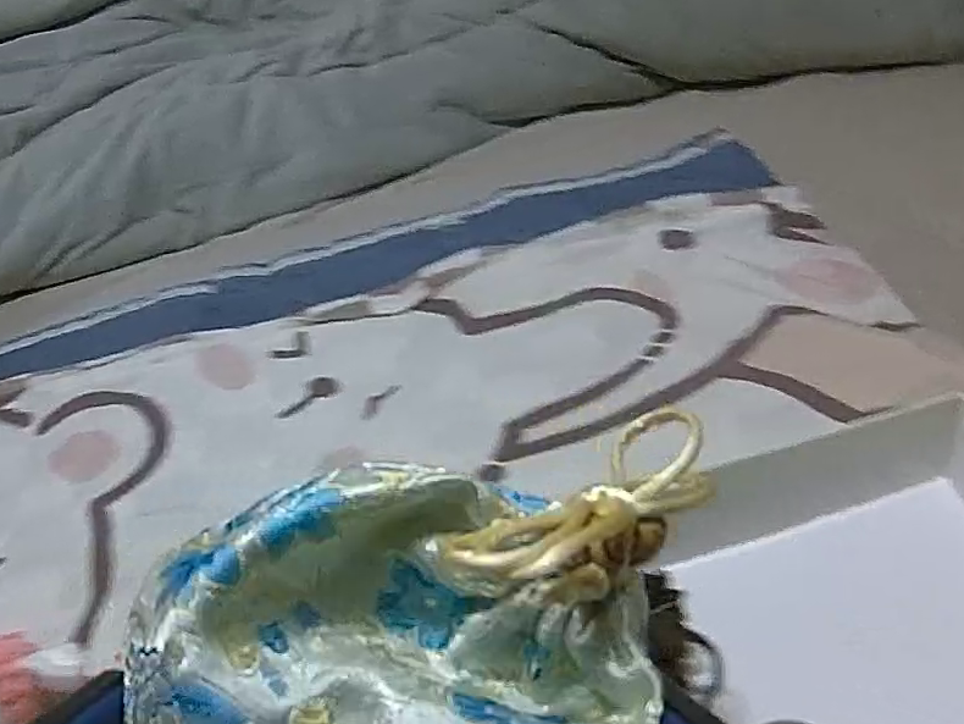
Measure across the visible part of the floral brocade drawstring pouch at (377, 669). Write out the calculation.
Physical span ≈ 7.0 cm
Edges: (125, 669), (654, 669)
Span in the image = 654 - 125 = 529 px
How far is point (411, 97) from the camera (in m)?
0.713
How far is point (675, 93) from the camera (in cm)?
73.6
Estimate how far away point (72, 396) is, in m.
0.561
